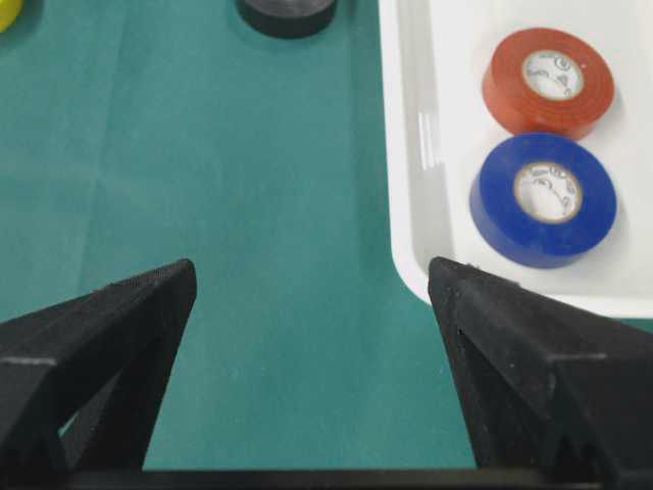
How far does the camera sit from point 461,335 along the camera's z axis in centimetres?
13.4

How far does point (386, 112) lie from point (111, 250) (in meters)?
0.156

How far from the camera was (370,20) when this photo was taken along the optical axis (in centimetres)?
41.6

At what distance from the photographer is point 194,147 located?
0.365 metres

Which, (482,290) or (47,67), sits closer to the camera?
(482,290)

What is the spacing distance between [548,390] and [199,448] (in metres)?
0.236

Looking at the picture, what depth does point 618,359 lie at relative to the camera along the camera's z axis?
89mm

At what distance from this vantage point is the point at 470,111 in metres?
0.391

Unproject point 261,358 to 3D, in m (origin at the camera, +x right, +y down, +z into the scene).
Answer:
(-0.029, 0.049, 0.320)

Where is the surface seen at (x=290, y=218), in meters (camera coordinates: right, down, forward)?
(-0.017, -0.020, 0.353)

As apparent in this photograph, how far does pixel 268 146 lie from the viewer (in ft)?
1.214

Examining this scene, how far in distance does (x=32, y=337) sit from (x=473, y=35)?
0.378 m

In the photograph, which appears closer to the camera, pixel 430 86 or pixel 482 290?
pixel 482 290

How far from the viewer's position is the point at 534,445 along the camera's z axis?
0.378ft

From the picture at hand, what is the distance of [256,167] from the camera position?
364 millimetres

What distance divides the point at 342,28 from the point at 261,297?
0.607 feet

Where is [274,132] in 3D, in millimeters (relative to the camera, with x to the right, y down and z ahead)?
(-27, -70, 374)

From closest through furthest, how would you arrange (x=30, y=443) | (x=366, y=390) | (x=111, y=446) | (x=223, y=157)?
1. (x=30, y=443)
2. (x=111, y=446)
3. (x=366, y=390)
4. (x=223, y=157)

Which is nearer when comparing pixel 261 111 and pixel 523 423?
pixel 523 423

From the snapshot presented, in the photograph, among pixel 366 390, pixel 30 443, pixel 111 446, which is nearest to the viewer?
pixel 30 443

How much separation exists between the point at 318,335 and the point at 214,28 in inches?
7.97

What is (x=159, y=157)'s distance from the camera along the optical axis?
1.184 feet

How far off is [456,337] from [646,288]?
0.858 ft
